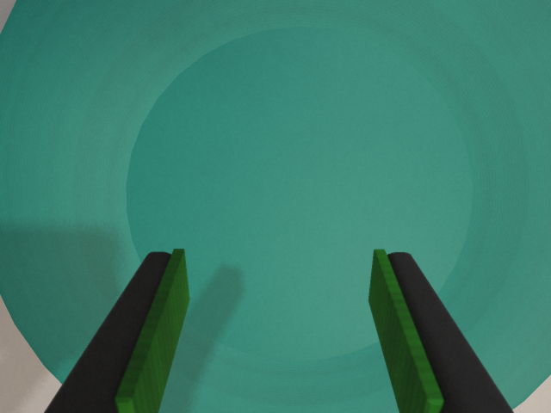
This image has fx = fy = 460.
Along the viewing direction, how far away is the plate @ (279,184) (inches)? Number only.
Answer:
7.8
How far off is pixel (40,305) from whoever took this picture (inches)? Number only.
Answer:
7.8
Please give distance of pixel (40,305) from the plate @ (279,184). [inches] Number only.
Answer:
4.6
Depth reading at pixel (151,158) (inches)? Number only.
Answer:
7.7
